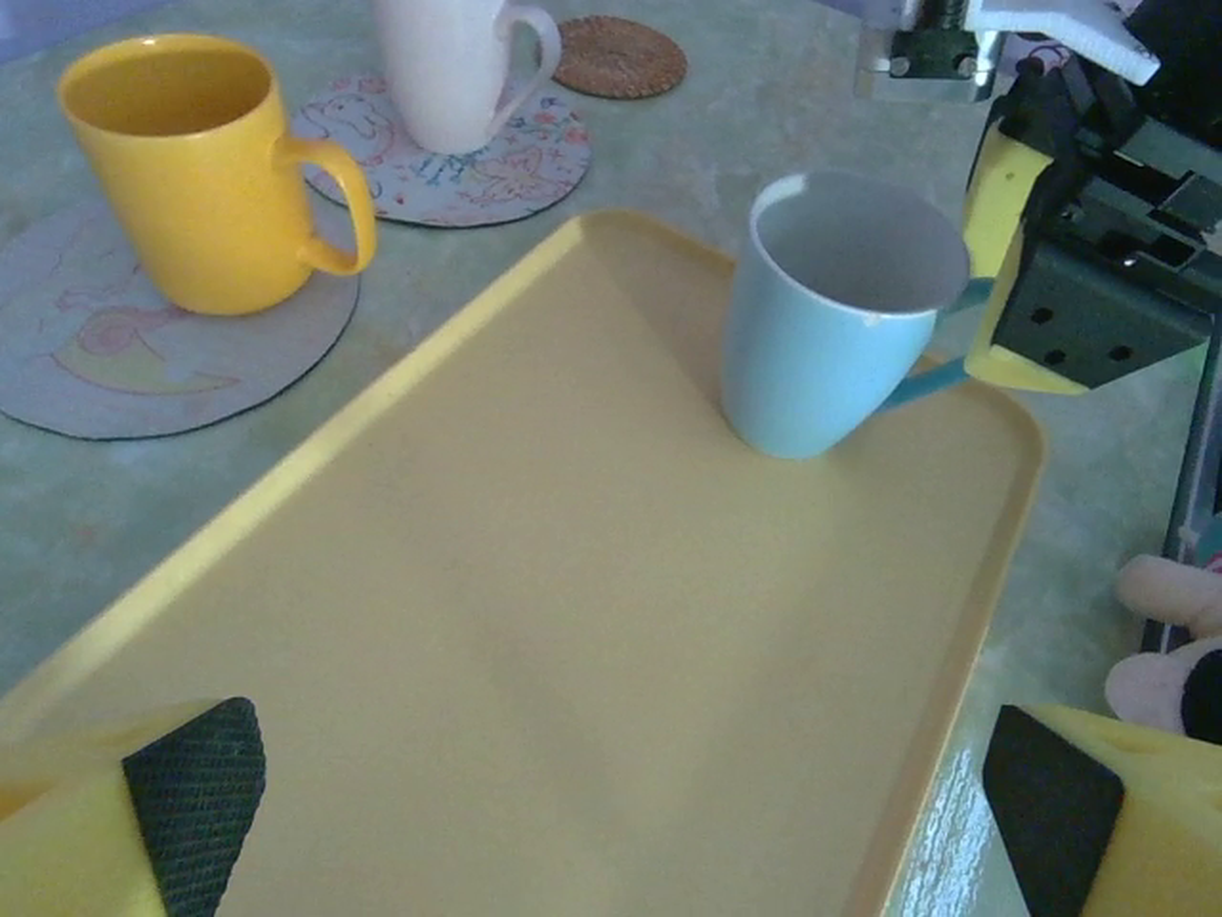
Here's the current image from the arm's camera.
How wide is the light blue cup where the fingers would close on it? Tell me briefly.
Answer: 74 millimeters
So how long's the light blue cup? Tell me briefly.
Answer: 117 millimeters.
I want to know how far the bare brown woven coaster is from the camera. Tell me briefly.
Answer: 541 millimeters, roughly.
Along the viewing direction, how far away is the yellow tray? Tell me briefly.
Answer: I'd say 285 millimeters.
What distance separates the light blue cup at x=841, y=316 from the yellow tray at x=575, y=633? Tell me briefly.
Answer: It comes to 150 millimeters.
